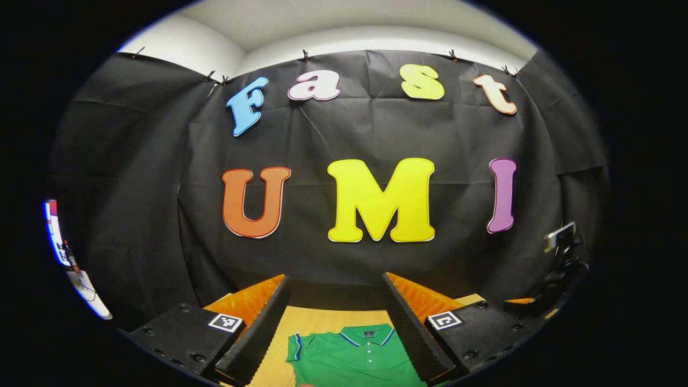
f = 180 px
- What distance separates the wooden table @ [316, 321] from the camera?
- The wooden table @ [316, 321] sits about 43.3 centimeters away.
- What distance separates pixel [418, 255] from the camera?
- Pixel [418, 255] sits about 49.6 centimeters away.
- What distance separates pixel [381, 151] from the camera?
- Pixel [381, 151] sits about 51.5 centimeters away.
- What distance separates pixel [471, 115] from the camera?
- Pixel [471, 115] sits about 49.0 centimeters away.
- What distance separates pixel [263, 102] from the camera?
- Pixel [263, 102] sits about 58.3 centimeters away.
- What distance separates pixel [280, 105] from the camera?
- Pixel [280, 105] sits about 57.6 centimeters away.
- What's the camera's distance to pixel [199, 177]?
- 54.1 centimeters, roughly.
- depth of pixel [385, 228]
- Around 50.3 centimeters.
